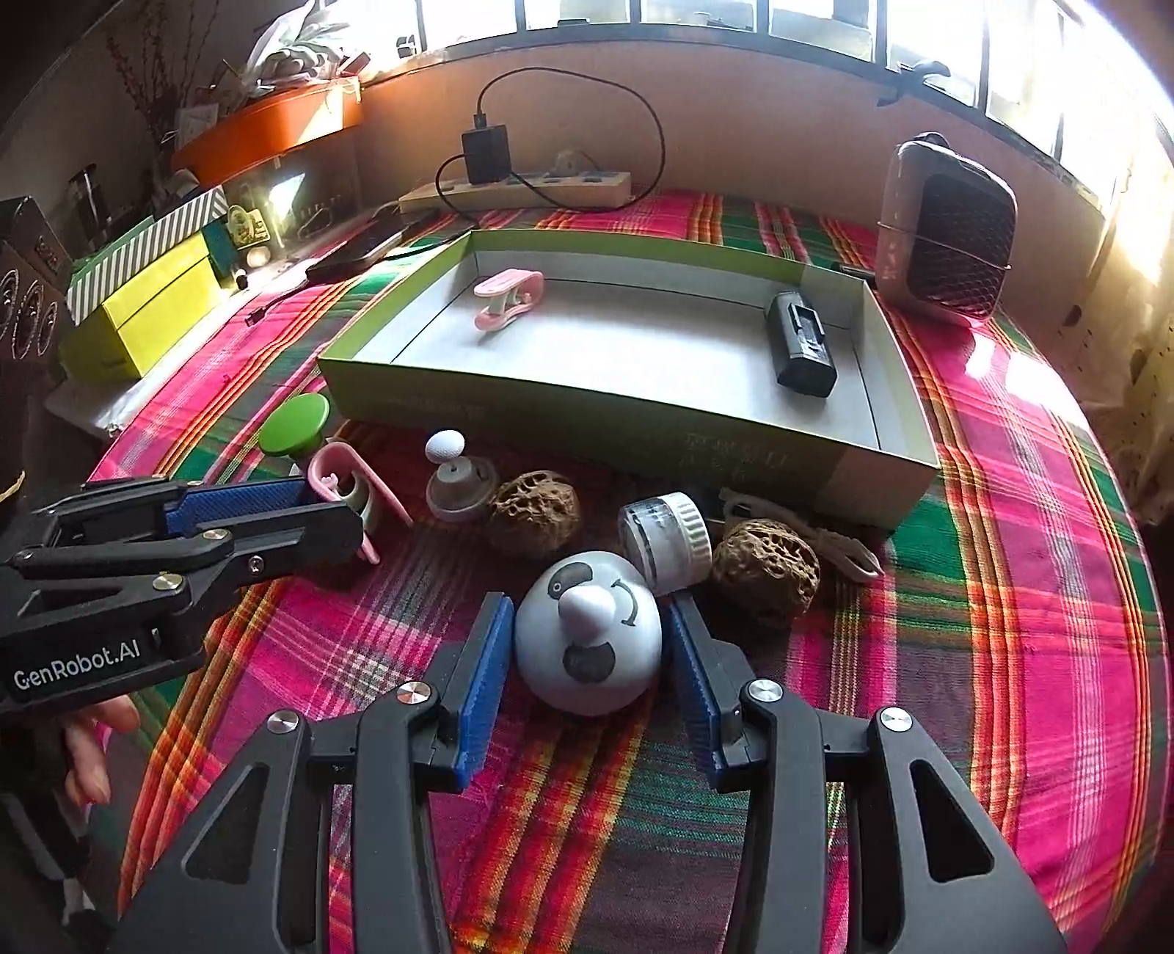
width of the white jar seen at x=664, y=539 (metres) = 0.022
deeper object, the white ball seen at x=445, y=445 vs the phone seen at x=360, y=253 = phone
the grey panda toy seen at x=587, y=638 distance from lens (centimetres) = 10.2
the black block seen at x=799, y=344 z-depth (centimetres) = 17.7
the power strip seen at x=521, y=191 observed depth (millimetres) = 380
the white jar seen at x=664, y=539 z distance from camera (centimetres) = 11.5
